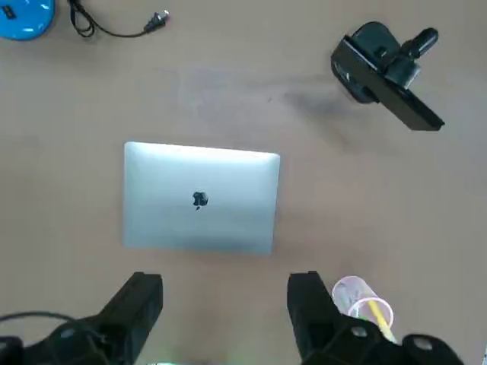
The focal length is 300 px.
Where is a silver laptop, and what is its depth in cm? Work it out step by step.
Location: (195, 198)
Edges: (124, 194), (276, 202)
Size in the image = √((276 − 124)² + (202 − 194)²) = 152 px
Physical size ≈ 30.5 cm
Distance = focal length × physical size ÷ size in the image = 300 × 30.5 ÷ 152 = 60.2 cm
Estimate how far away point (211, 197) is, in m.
0.590
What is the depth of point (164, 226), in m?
0.597
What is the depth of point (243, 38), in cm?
55.7
